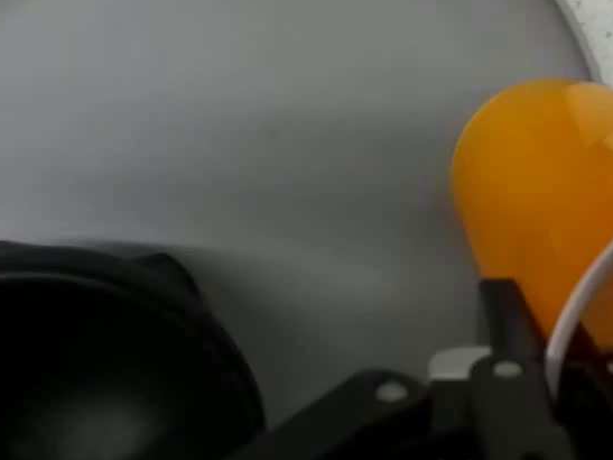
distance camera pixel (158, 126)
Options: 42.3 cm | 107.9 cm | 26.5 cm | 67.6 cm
26.5 cm
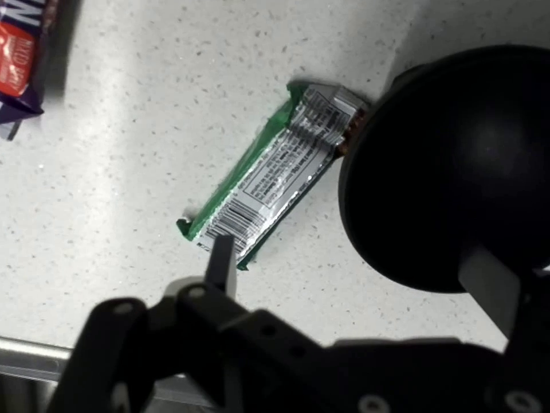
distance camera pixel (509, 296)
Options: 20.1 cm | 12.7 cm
12.7 cm
